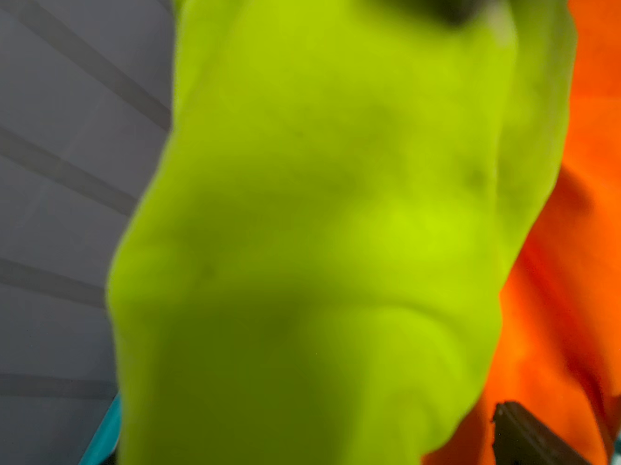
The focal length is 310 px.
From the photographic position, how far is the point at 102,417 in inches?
8.97

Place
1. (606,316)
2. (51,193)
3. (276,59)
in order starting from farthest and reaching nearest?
(51,193) → (606,316) → (276,59)

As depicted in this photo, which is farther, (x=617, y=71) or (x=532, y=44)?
(x=617, y=71)

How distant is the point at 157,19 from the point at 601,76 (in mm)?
215

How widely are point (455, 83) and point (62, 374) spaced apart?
10.03 inches

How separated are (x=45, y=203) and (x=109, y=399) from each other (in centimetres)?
13.1

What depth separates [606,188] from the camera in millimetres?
80

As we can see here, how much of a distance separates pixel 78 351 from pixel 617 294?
0.27 meters

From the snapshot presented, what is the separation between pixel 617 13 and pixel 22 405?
328mm

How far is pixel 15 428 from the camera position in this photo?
0.20 meters

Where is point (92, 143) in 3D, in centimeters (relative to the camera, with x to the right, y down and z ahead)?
(-11.9, -4.6, 18.6)

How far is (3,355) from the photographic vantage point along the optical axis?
0.18 m

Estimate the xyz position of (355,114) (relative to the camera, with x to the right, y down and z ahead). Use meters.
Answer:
(0.008, -0.020, 0.057)

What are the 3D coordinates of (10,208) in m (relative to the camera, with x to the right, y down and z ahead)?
(-0.148, -0.011, 0.171)

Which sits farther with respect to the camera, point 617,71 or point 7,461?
point 7,461

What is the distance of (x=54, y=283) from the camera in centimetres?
19.1

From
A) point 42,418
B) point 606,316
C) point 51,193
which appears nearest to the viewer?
point 606,316

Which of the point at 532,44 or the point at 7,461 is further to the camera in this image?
the point at 7,461

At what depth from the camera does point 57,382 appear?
20.4cm

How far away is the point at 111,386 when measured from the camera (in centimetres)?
22.7

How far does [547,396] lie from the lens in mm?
87

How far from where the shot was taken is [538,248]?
0.09 meters
